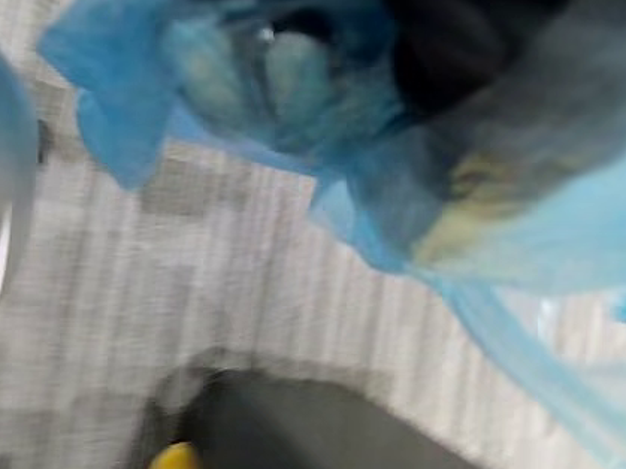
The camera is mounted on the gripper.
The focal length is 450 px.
**Question:** is the bag at pixel <317, 99> closer than 9 inches to the camera
**Answer:** yep

**Question:** Between the surface at <215, 235> and the surface at <275, 45>, what's closest to the camera?
**Answer:** the surface at <275, 45>

**Question:** Tell me if the surface at <111, 396> is nearer to the camera than 50 inches.
**Answer:** yep

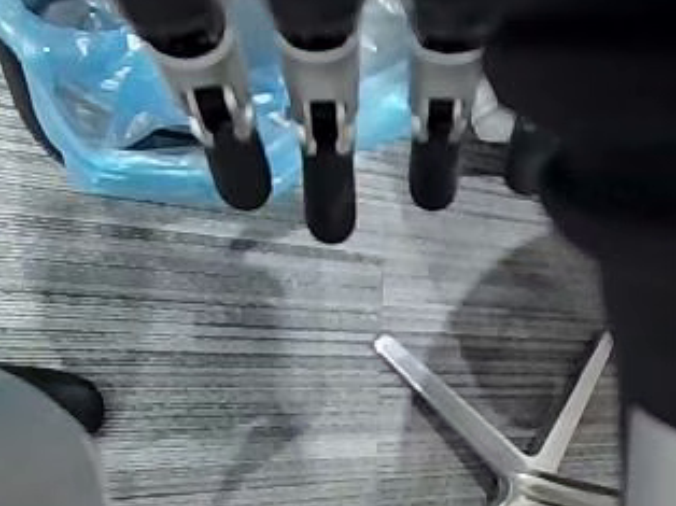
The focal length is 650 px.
**Question:** is the surface at <246, 233> closer than 20 inches to the camera
**Answer:** nope

**Question:** Between the surface at <554, 444> and the surface at <138, 367>, what's closest to the camera?
**Answer:** the surface at <138, 367>

**Question:** Tell me if the surface at <425, 339> is nearer to the camera than 10 inches.
**Answer:** nope

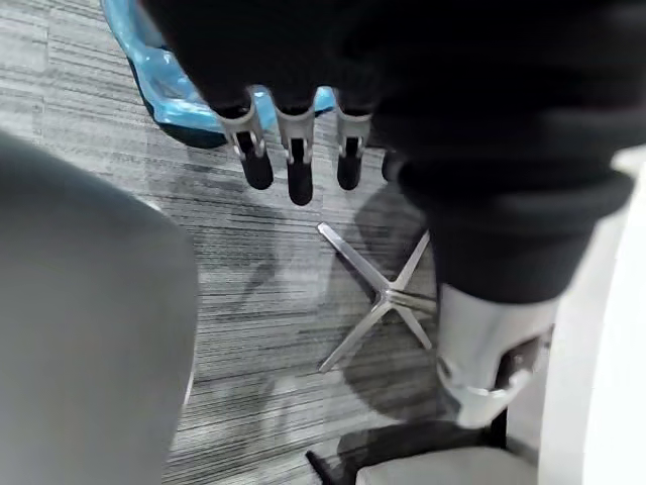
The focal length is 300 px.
**Question:** is the surface at <152, 357> closer than 10 inches to the camera
**Answer:** yep

**Question:** Between the surface at <230, 98> and the surface at <61, 79>, what's closest to the camera?
**Answer:** the surface at <230, 98>

**Question:** Tell me if the surface at <188, 175> is nearer to the camera than 10 inches.
**Answer:** nope

